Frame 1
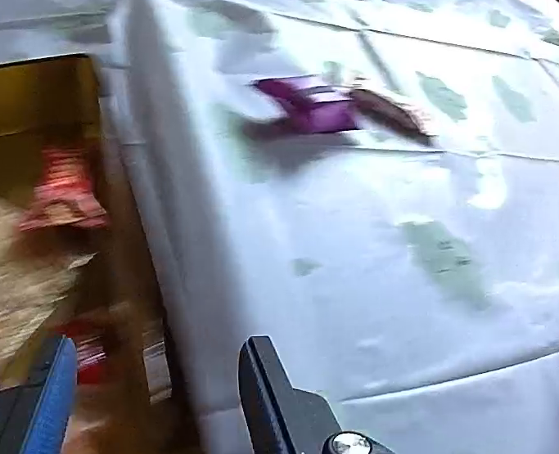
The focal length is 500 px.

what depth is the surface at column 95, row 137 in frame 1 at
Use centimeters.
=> 28.1cm
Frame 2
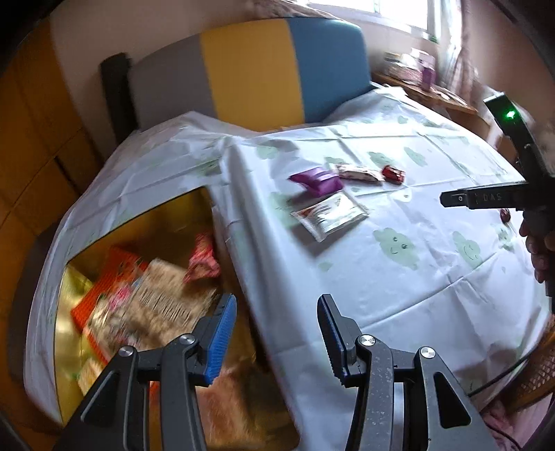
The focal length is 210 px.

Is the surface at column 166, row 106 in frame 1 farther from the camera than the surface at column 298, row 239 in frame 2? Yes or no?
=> Yes
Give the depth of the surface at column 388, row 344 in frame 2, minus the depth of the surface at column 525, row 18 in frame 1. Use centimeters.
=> -58.3cm
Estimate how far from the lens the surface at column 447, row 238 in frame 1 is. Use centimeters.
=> 30.3cm
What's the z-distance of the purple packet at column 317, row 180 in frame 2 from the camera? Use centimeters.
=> 25.8cm
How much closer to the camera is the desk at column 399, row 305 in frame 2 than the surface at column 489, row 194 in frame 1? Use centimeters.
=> 16.5cm
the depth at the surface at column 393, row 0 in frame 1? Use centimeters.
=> 85.7cm
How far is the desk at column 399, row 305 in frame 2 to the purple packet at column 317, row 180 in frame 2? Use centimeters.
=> 17.5cm
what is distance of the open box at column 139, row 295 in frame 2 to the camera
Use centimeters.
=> 18.9cm
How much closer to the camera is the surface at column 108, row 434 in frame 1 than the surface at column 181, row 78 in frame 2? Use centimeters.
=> 47.1cm
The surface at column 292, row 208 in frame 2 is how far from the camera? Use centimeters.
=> 27.1cm
